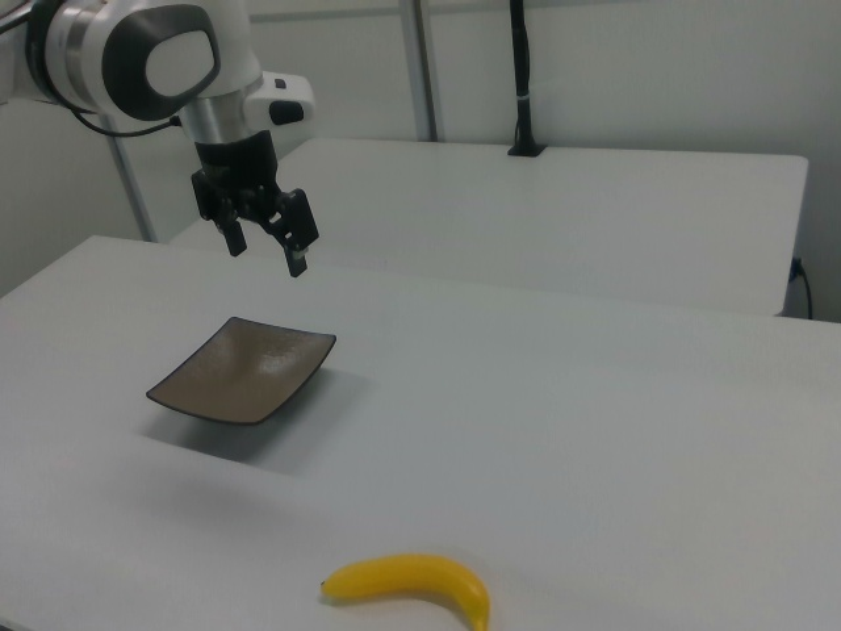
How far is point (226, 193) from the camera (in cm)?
85.0
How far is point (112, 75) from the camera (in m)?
0.632
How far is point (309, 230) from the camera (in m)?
0.839
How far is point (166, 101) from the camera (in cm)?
66.1
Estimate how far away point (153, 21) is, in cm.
64.1
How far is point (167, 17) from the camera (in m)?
0.649
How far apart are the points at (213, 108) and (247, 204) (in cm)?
11.7
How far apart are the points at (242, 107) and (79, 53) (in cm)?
15.4
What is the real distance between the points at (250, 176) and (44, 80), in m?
0.201
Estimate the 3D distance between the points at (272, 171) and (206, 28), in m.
0.171
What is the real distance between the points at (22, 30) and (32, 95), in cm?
5.4
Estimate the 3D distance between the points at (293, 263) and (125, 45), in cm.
29.9
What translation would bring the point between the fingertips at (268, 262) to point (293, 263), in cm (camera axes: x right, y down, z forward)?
3.5, 0.4, -4.0
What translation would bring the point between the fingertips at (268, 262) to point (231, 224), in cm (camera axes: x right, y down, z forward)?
-4.1, -4.3, -0.2
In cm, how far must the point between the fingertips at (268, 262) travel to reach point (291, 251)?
6.0
